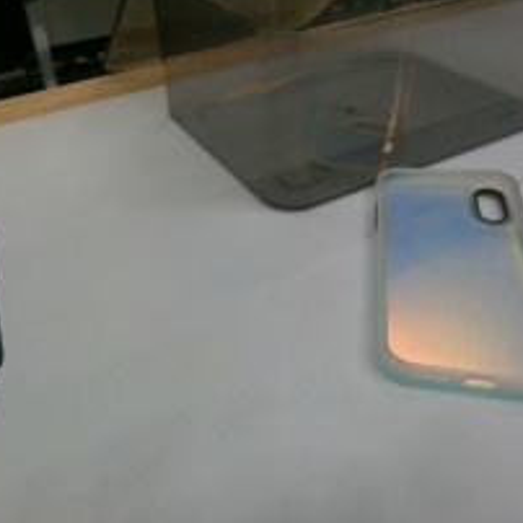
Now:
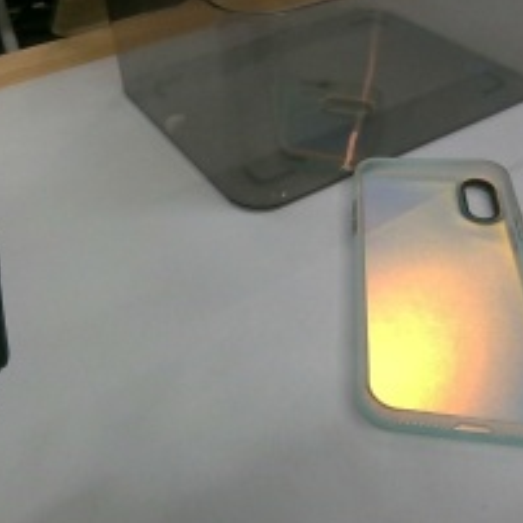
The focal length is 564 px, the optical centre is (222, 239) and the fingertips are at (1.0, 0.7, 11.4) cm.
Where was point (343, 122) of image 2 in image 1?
[366, 142]
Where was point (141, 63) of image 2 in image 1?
[187, 88]
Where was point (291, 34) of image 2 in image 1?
[323, 68]
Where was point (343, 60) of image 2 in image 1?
[368, 91]
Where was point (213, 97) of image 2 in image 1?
[253, 110]
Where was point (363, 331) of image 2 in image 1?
[383, 306]
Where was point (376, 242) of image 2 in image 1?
[396, 237]
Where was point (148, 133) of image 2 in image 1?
[191, 148]
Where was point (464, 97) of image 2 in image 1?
[479, 122]
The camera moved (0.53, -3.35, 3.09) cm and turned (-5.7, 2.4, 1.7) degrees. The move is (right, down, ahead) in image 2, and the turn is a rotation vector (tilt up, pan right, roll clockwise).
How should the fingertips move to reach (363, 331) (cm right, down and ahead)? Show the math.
In image 1: (383, 306)
Lens distortion: small
Corrected for the turn = (383, 306) rotated by (5.7, -2.4, -1.7) degrees = (358, 245)
Disparity in y = 245 - 331 = -86 px
Pixels from centre = 245 - 239 = 6 px
Depth = (focal length × move down - pixels from centre × move ahead) / disparity = (564 × (-3.35) - 6 × 3.09) / (-86) = (-1889.4 - 18.54) / (-86) = -1907.94 / (-86) = 22.2 cm
Right of the camera = (x - centre x) × depth / focal length = (363 - 222) × 22.2 / 564 = 5.5 cm
Down from the camera = (y - centre y) × depth / focal length = (331 - 239) × 22.2 / 564 = 3.6 cm
From the fingertips = (right, down, depth) - fingertips = (5.5, 3.6, 22.2) - (1.0, 0.7, 11.4) = (4.5, 2.9, 10.8) cm
Is that point where the fingertips would close? no
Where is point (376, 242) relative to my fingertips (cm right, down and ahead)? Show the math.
In image 1: (396, 237)
Lens distortion: small
Corrected for the turn = (396, 237) rotated by (5.7, -2.4, -1.7) degrees = (370, 176)
Disparity in y = 176 - 242 = -66 px
Pixels from centre = 176 - 239 = -63 px
Depth = (focal length × move down - pixels from centre × move ahead) / disparity = (564 × (-3.35) - (-63) × 3.09) / (-66) = (-1889.4 - (-194.67)) / (-66) = -1694.73 / (-66) = 25.7 cm
Right of the camera = (x - centre x) × depth / focal length = (376 - 222) × 25.7 / 564 = 7.0 cm
Down from the camera = (y - centre y) × depth / focal length = (242 - 239) × 25.7 / 564 = 0.1 cm
From the fingertips = (right, down, depth) - fingertips = (7.0, 0.1, 25.7) - (1.0, 0.7, 11.4) = (6.0, -0.6, 14.3) cm
Is that point where the fingertips would close? no
